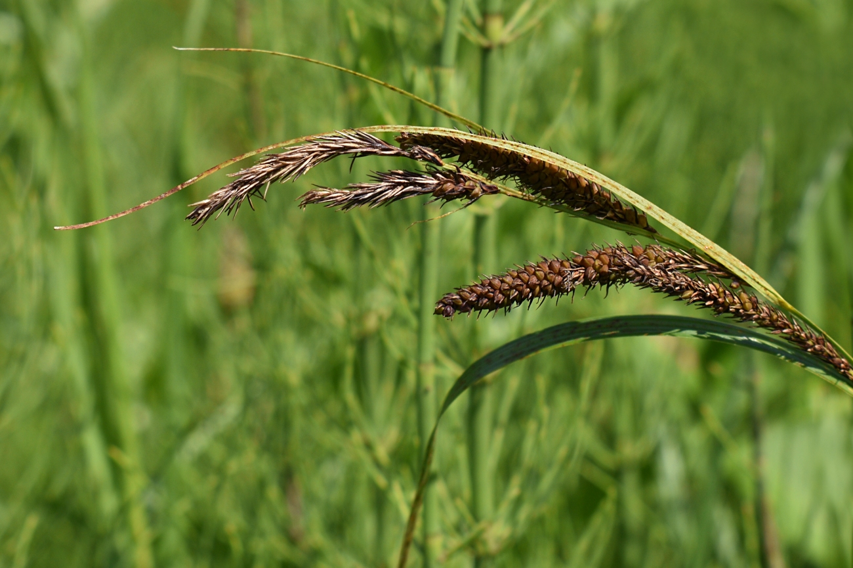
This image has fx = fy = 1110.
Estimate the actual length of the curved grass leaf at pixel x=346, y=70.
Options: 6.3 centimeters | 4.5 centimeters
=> 4.5 centimeters
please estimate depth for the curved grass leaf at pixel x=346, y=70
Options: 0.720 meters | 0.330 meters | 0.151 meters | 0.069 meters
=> 0.151 meters
